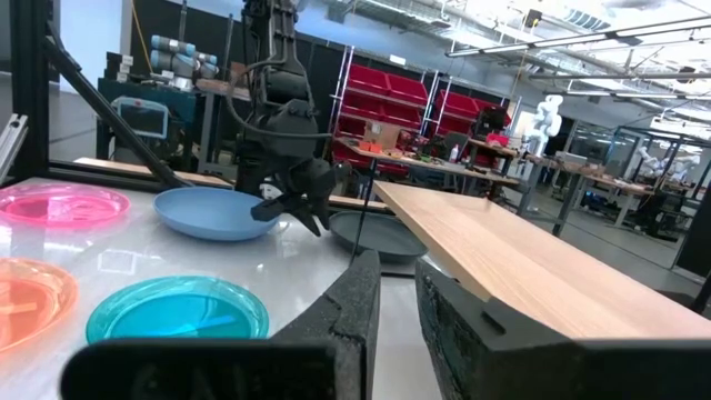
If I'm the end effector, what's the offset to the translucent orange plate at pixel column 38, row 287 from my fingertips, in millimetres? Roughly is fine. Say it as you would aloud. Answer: left by three hundred sixteen millimetres, then down by one hundred forty millimetres, then forward by one hundred eighty-nine millimetres
